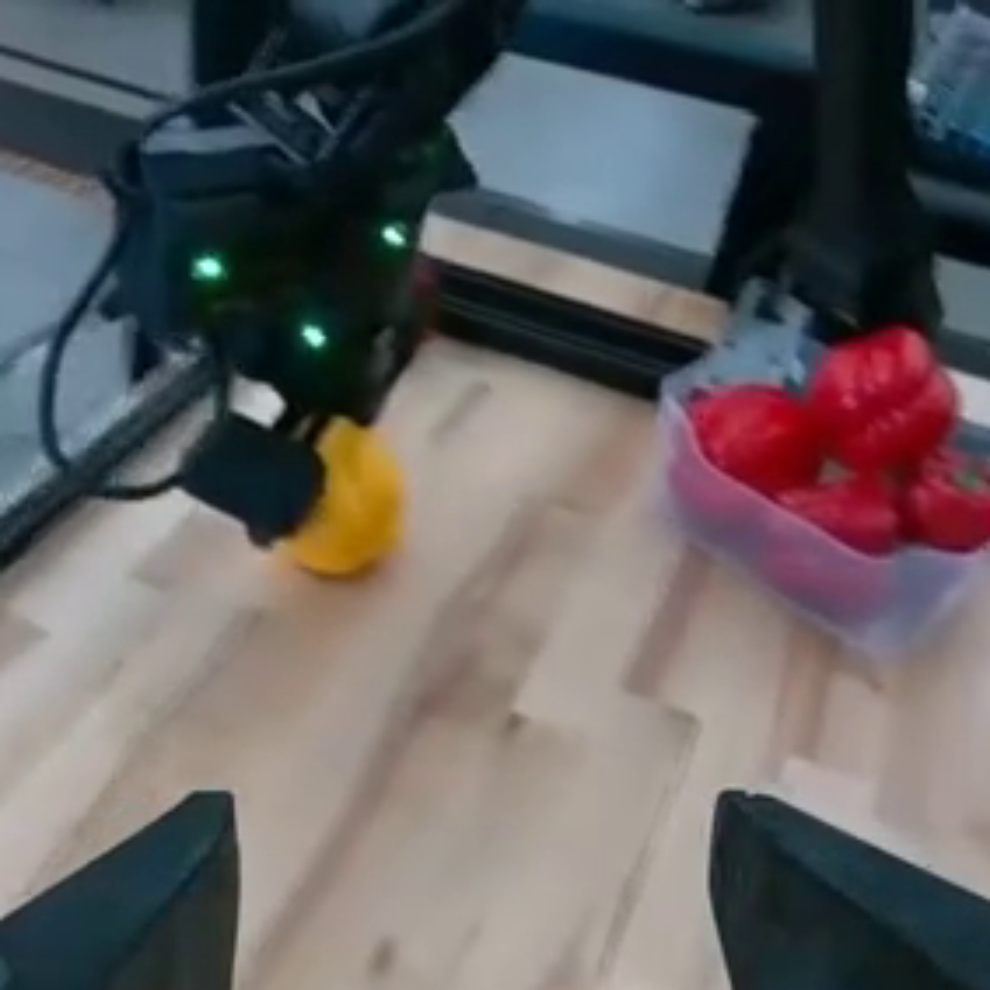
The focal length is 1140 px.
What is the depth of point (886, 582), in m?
0.59
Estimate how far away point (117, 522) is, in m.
0.64
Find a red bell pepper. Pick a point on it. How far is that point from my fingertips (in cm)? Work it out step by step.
Where the fingertips would meet: at (482, 838), depth ≈ 11.0 cm
Red bell pepper: at (883, 397), depth ≈ 61.4 cm
Ahead = object depth − fingertip depth = 61.4 − 11.0 = 50.4 cm
Right of the fingertips ≈ 26.5 cm
Down from the fingertips ≈ -15.1 cm
Total distance = √(ahead² + right² + down²) = √(50.4² + 26.5² + (-15.1)²) = 58.9 cm
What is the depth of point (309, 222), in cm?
44.5
